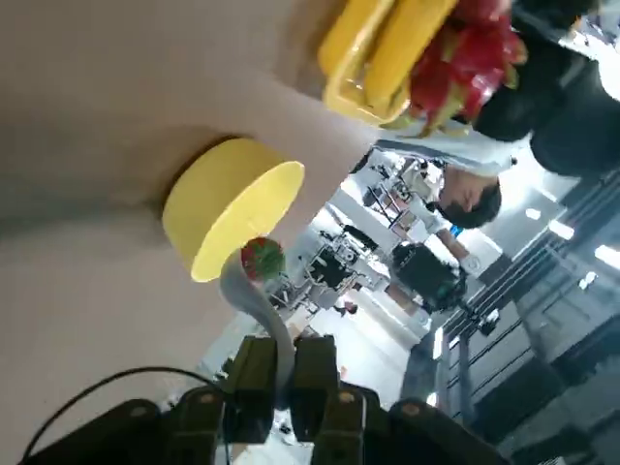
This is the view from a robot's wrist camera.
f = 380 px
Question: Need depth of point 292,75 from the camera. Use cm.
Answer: 27.7 centimeters

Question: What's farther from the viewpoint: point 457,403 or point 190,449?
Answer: point 457,403

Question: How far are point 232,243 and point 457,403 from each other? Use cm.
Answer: 618.7 centimeters

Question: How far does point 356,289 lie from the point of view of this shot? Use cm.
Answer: 711.4 centimeters

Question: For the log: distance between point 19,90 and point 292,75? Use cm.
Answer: 18.1 centimeters

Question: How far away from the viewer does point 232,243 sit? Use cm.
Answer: 32.7 centimeters

